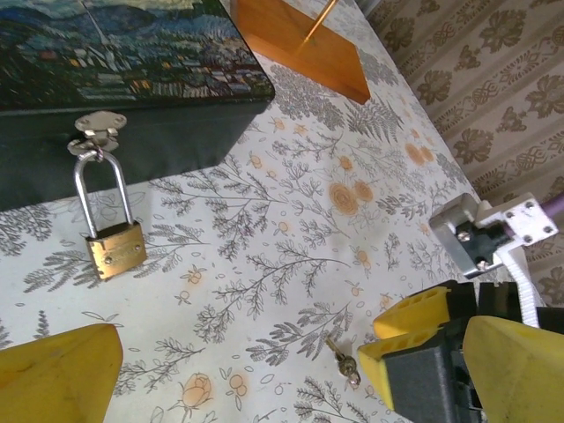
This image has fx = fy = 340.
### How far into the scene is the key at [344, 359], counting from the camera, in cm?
About 27 cm from the camera.

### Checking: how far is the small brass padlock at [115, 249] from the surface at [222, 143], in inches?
4 in or so.

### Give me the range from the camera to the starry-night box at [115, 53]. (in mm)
174 mm from the camera.

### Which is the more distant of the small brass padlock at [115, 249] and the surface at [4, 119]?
the small brass padlock at [115, 249]

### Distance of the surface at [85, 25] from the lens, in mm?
It's roughly 173 mm from the lens.

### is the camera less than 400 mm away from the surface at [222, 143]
Yes.

